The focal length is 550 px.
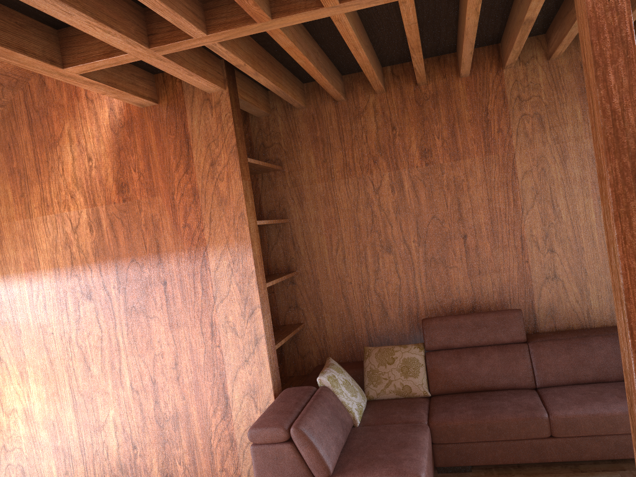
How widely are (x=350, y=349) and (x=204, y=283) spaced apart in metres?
1.24

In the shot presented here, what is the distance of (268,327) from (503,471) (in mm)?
1512

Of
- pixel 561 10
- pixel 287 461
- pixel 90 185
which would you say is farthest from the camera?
pixel 90 185

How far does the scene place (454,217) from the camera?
3710 millimetres

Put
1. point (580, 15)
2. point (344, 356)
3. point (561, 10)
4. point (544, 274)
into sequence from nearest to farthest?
point (580, 15), point (561, 10), point (544, 274), point (344, 356)

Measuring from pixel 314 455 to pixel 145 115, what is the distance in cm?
212

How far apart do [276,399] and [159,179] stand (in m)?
1.43

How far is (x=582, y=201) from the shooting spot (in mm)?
3535

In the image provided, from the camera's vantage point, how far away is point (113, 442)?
340 centimetres

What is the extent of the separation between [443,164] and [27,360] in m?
2.99

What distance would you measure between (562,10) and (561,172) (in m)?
1.00

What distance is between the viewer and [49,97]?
3.36 meters

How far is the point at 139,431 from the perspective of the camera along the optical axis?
11.0ft

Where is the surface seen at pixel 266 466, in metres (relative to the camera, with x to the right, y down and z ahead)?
(-0.28, 1.05, 2.59)

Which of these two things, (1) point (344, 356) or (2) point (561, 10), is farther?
(1) point (344, 356)

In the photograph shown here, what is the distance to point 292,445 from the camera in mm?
2562

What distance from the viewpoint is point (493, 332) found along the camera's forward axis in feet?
11.4

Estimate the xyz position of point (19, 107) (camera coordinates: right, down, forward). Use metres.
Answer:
(-1.90, -0.83, 3.41)

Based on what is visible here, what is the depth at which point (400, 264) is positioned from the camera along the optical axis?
150 inches

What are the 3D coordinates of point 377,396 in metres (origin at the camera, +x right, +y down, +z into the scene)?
(0.32, 0.97, 3.46)

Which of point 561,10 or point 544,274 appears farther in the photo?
point 544,274

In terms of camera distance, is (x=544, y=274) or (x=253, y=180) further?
(x=253, y=180)

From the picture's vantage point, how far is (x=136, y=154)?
3.26 meters
